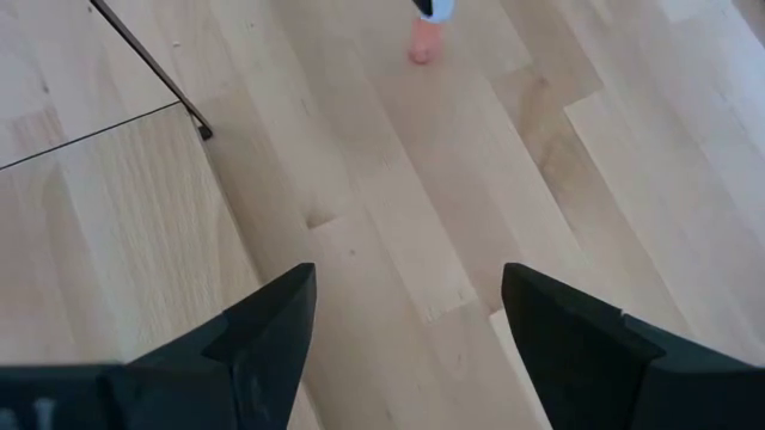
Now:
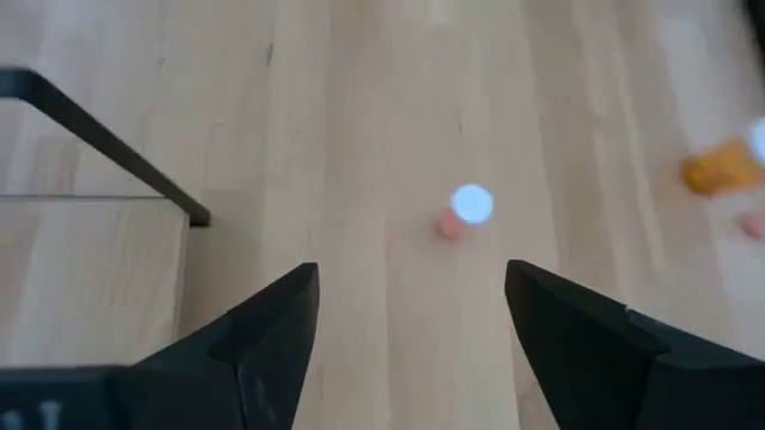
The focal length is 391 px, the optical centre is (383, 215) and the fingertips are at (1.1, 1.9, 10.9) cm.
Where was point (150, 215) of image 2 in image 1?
[161, 128]
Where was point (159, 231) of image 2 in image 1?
[178, 147]
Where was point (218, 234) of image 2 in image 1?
[227, 142]
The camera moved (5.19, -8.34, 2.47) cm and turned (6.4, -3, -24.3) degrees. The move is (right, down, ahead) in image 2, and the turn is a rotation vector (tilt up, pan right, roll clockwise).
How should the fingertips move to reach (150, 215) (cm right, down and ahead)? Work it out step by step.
Same point in image 1: (161, 128)
Lens distortion: small
With the camera's turn undone = (161, 128) rotated by (-6.4, 3, 24.3) degrees = (236, 99)
Shift in y = 99 − 215 = -116 px
Pixels from centre = 99 − 215 = -116 px
Depth = (focal length × move down − pixels from centre × move ahead) / shift = (391 × (-8.34) − (-116) × 2.47) / (-116) = (-3260.94 − (-286.52)) / (-116) = -2974.42 / (-116) = 25.6 cm
Right of the camera ≈ -15.5 cm
Down from the camera ≈ 0.0 cm
Offset = (right, down, depth) − fingertips = (-15.5, 0.0, 25.6) − (1.1, 1.9, 10.9) = (-16.6, -1.9, 14.7) cm
Would the fingertips close on that exact spot? no
